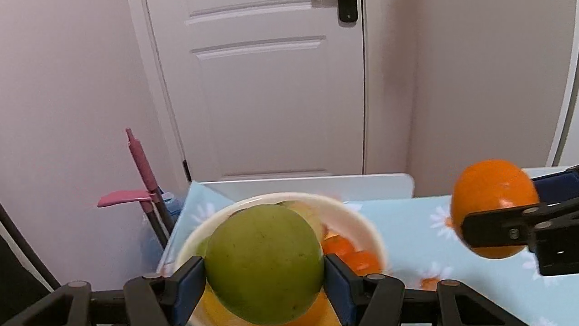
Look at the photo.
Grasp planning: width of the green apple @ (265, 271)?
Looks like 4.8 cm.
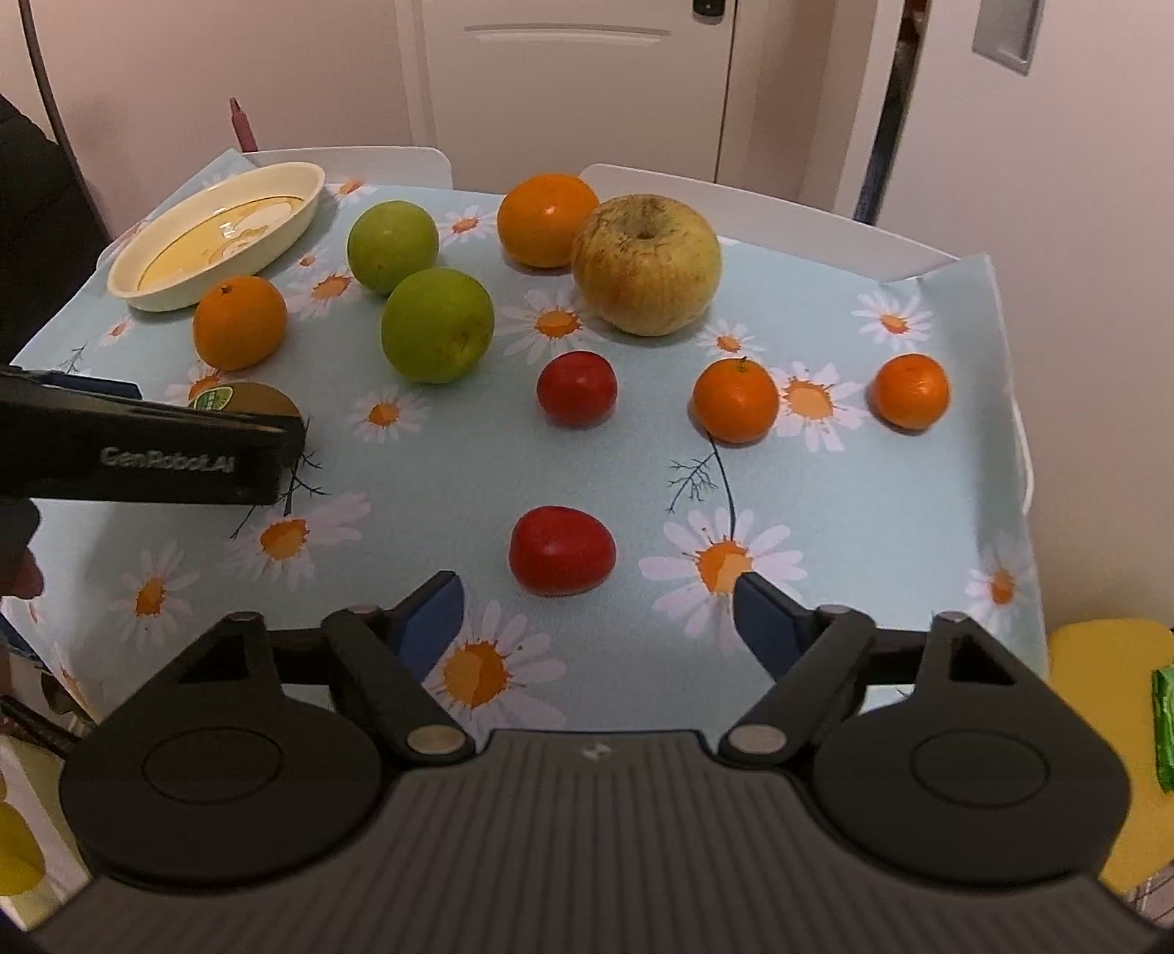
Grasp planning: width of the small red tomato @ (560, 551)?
Looks like 3.5 cm.
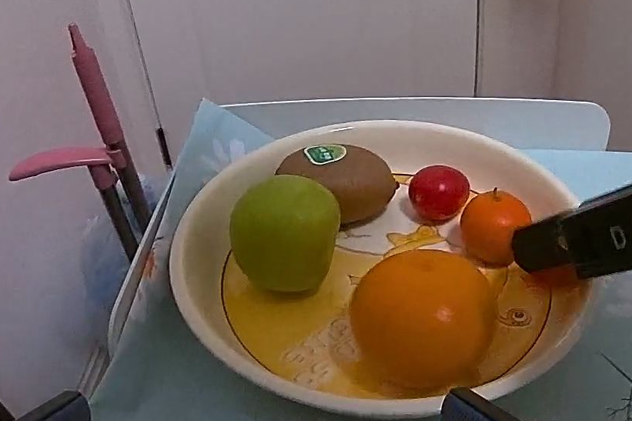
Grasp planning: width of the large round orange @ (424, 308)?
Looks like 5.6 cm.
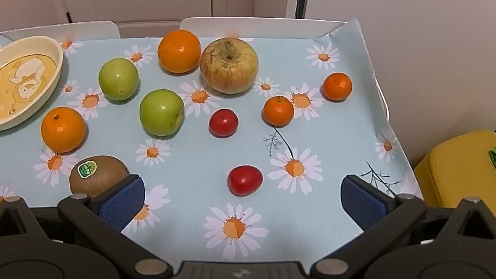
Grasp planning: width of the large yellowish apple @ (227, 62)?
Looks like 7.3 cm.
